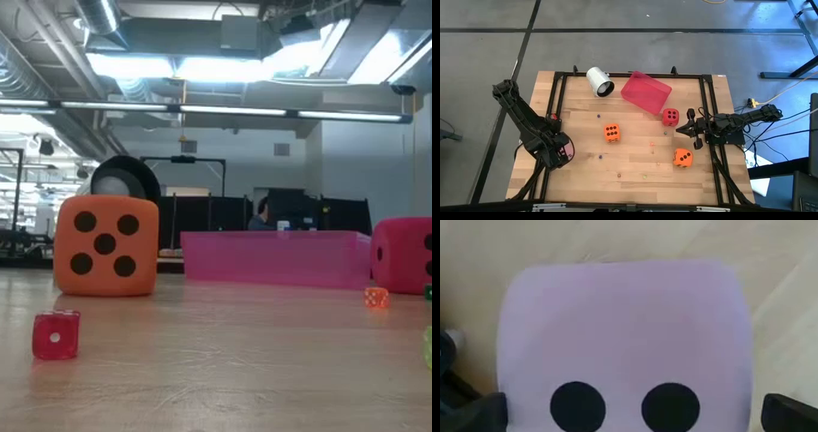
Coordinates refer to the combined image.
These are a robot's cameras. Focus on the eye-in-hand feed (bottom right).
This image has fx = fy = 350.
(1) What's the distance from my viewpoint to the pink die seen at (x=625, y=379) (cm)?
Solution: 10.9
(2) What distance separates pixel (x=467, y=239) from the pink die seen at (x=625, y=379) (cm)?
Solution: 12.1
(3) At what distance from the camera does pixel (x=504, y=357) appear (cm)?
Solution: 10.6
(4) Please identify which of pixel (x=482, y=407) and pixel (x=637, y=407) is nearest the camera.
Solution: pixel (x=482, y=407)
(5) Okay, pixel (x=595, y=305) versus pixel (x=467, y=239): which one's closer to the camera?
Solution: pixel (x=595, y=305)
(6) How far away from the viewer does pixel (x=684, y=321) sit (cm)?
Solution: 10.9
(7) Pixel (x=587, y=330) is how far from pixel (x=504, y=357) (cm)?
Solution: 2.7
